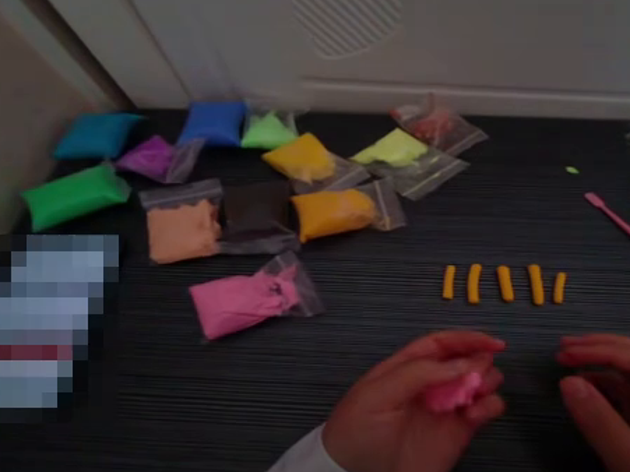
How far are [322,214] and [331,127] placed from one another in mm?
159

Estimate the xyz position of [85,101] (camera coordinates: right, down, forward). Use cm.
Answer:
(-18.9, -15.1, 40.7)

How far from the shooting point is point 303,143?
1.178 ft

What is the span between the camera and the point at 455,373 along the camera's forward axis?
0.20 m

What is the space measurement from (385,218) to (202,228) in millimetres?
126

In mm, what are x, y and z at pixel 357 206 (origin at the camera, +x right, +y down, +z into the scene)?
(30, -28, 305)

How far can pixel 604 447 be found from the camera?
0.555 feet

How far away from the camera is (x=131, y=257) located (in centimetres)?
34.1

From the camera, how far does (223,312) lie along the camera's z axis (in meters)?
0.28

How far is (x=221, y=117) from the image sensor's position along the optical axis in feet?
1.25

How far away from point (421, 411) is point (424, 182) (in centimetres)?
20.3

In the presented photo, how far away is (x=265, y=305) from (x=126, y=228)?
14.1cm

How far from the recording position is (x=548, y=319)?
26.4 cm

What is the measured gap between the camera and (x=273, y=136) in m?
0.37

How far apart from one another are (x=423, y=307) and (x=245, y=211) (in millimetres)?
150

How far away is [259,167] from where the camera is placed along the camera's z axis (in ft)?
1.16

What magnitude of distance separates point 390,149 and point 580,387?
25.3cm

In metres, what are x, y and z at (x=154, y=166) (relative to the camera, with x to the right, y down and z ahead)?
(-0.117, -0.070, 0.356)
